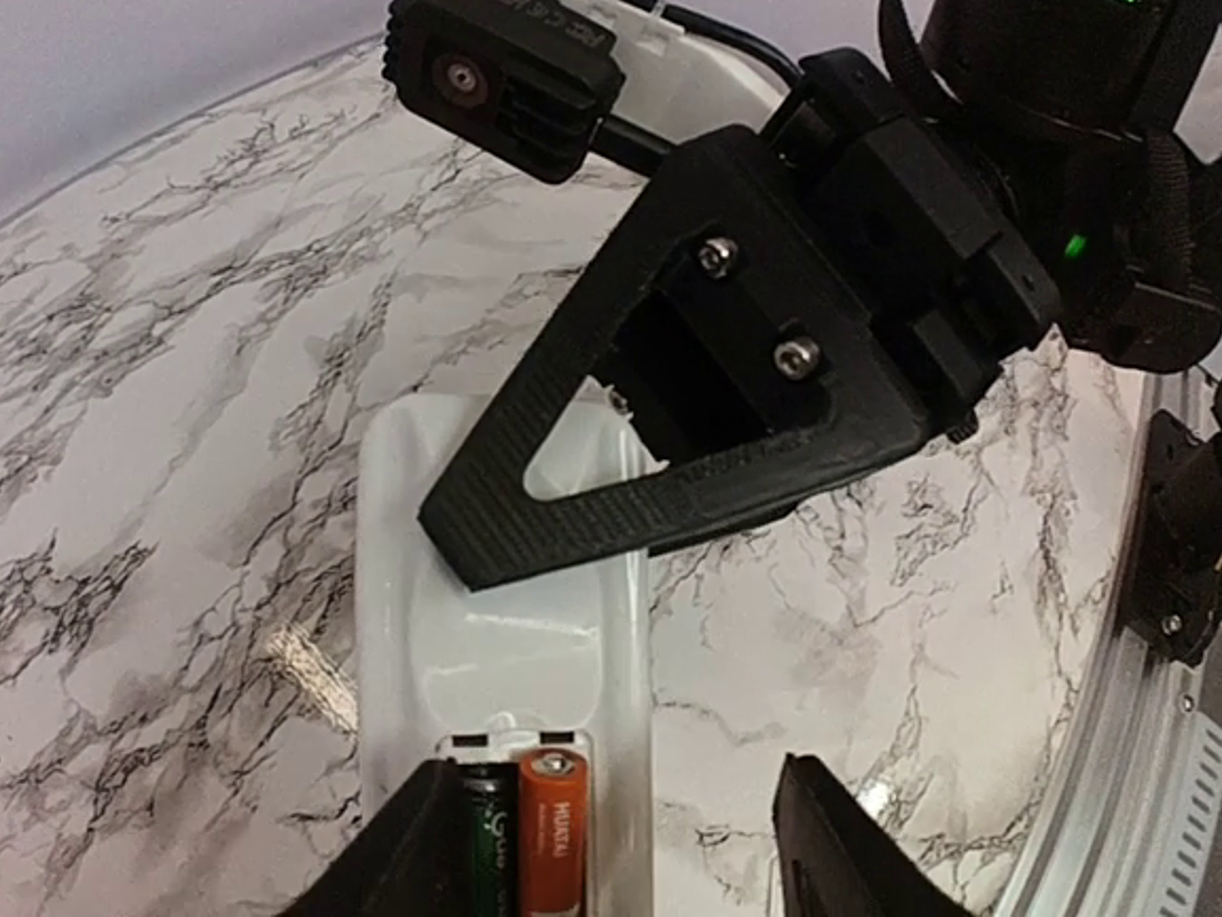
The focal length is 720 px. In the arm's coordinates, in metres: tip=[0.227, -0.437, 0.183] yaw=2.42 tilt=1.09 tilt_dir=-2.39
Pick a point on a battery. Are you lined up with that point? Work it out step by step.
Battery: pixel (553, 778)
Where the gripper would land if lowered straight down: (607, 805)
Gap right in the picture ≈ -0.008 m
Gap up in the picture ≈ 0.003 m
Picture right, in the arm's axes = (cos(yaw), sin(yaw)) = (cos(2.42), sin(2.42)) = (-0.751, 0.661)
Picture up, in the arm's axes = (-sin(yaw), cos(yaw)) = (-0.661, -0.751)
Move = gap right × picture right + gap up × picture up = -0.008 × (-0.751, 0.661) + 0.003 × (-0.661, -0.751) = (0.004, -0.008) m
Goal = tip + move = (0.227, -0.437) + (0.004, -0.008) = (0.231, -0.445) m
Length of the move = √(0.004² + (-0.008)²) = 0.009 m
Lined up (within 0.02 m)? 0.009 < 0.02, so yes
